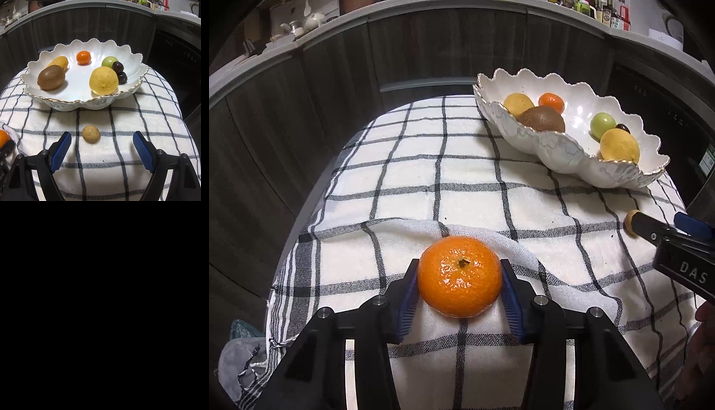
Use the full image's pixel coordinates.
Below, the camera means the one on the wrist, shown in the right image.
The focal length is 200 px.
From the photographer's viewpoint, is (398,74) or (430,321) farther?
(398,74)

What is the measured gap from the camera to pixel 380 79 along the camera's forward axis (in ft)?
2.034

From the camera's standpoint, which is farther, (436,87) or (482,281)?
(436,87)

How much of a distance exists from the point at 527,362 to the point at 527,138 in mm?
177

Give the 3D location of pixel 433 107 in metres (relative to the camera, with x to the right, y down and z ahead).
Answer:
(-0.048, -0.193, 0.310)

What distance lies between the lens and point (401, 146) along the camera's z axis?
22.9 cm

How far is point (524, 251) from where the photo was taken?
5.00 inches

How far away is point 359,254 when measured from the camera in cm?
13.9

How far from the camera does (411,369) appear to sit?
8.9 cm

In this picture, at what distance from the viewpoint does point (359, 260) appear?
0.136 meters

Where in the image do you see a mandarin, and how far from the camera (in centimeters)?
(460, 276), 9.0 centimeters

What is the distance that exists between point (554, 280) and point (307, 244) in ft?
0.693

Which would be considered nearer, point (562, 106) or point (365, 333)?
point (365, 333)

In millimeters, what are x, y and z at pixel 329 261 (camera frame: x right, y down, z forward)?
(-110, 40, 133)

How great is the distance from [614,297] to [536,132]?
152mm

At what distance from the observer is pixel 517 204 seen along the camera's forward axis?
0.168m

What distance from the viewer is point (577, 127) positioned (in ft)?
0.852

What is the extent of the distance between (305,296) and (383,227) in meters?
0.095
